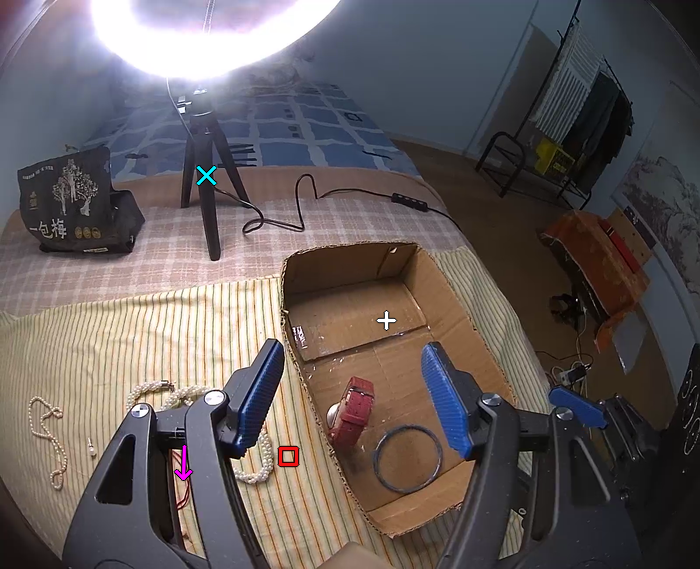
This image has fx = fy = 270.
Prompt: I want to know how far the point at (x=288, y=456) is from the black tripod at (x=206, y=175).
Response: 30.2 centimetres

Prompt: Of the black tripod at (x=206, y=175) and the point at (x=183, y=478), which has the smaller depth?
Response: the point at (x=183, y=478)

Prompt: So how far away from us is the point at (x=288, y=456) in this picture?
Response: 19.2 centimetres

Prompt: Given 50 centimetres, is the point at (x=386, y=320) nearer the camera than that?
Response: yep

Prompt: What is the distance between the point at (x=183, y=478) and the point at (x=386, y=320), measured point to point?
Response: 27.1 centimetres

